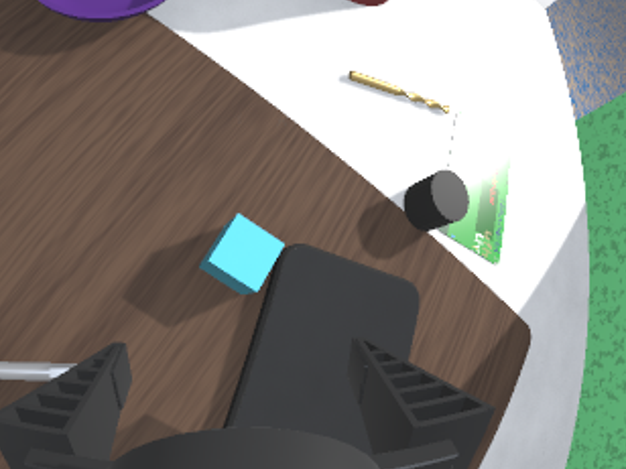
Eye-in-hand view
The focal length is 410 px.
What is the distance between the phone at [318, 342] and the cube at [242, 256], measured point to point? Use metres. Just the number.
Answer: 0.050
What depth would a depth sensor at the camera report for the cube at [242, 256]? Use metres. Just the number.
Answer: 0.145
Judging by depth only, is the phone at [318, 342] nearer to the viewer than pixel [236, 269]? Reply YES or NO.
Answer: NO
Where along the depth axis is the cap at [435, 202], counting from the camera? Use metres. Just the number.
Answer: 0.188
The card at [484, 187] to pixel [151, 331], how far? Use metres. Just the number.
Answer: 0.204
